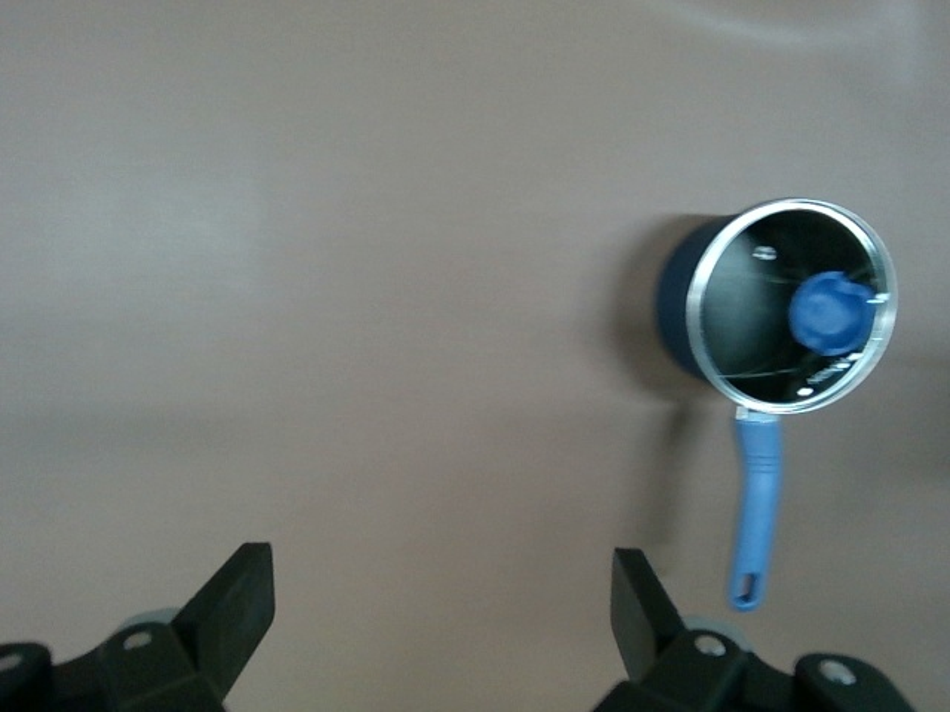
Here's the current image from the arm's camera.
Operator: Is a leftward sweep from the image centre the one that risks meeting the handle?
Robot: no
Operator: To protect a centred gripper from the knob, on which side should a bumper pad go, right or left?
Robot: right
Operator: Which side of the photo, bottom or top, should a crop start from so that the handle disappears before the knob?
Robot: bottom
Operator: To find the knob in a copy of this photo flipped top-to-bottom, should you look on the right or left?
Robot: right
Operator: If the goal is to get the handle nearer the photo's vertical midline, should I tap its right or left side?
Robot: right
